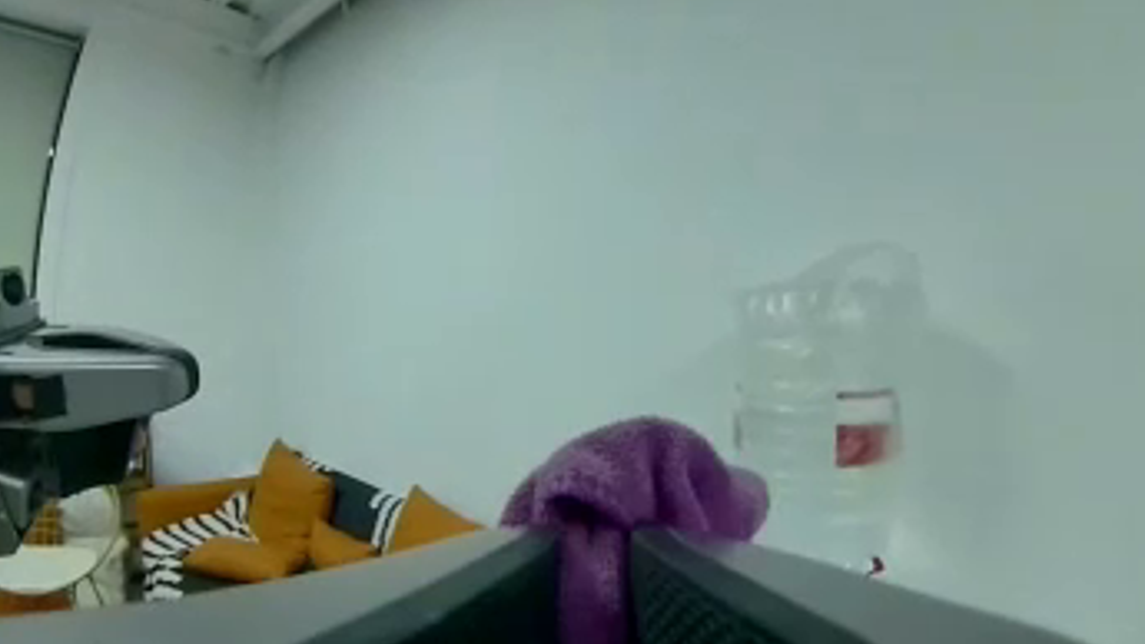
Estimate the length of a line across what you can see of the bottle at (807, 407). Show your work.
Real size ≈ 23.5 cm
Opposite edges: (738, 405), (898, 410)
Size in pixels = sqrt((898 - 738)^2 + (410 - 405)^2) = 160 px
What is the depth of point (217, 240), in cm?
228.5
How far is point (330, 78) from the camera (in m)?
2.238
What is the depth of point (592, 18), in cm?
140.5
